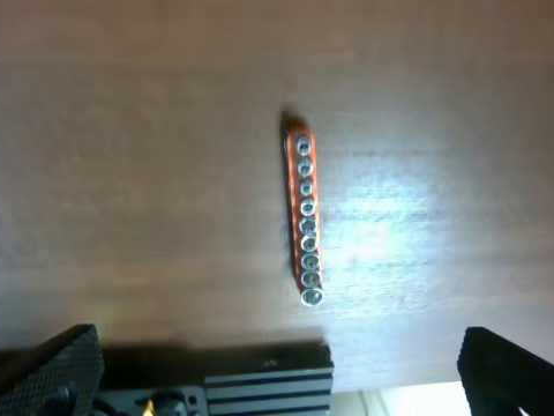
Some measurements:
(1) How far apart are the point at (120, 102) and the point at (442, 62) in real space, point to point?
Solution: 0.181 metres.
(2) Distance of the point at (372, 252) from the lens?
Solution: 0.268 metres.
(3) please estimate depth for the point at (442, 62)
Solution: 0.210 metres.
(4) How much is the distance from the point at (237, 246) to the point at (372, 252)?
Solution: 0.096 metres.
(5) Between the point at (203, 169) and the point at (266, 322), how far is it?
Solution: 0.134 metres.
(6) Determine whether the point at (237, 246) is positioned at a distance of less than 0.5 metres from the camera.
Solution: Yes.
